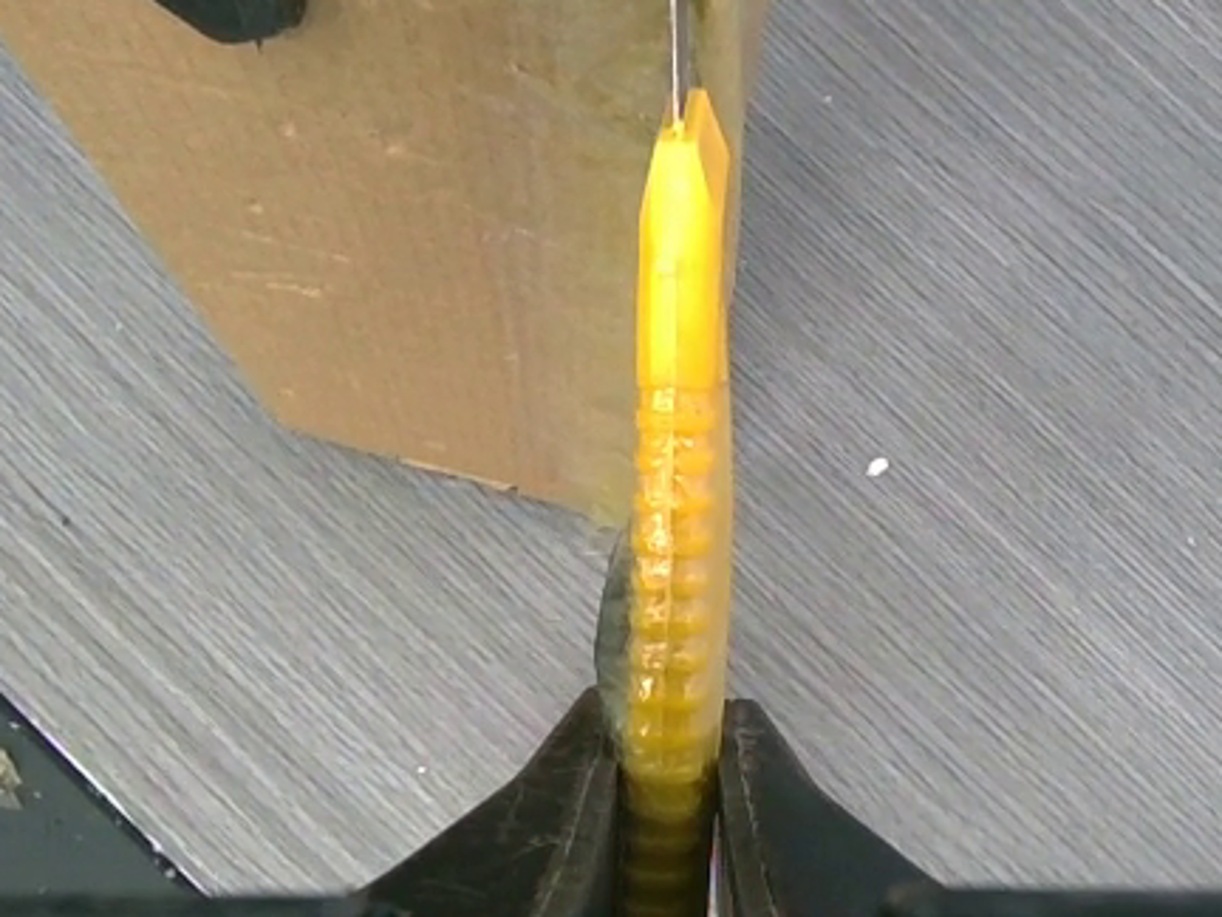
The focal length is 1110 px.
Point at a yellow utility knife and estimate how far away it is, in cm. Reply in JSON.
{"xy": [680, 530], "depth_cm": 10.4}
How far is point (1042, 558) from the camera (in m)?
0.277
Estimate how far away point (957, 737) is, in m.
0.274
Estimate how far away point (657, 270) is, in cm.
9.8
